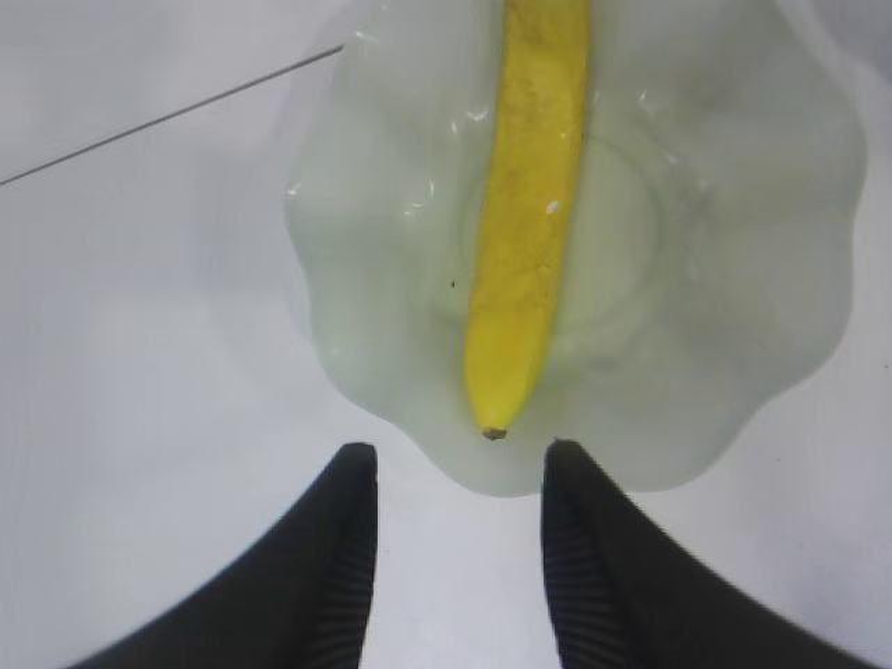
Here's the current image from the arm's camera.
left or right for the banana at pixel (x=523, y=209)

right

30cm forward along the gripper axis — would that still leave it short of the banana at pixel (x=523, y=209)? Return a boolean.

false

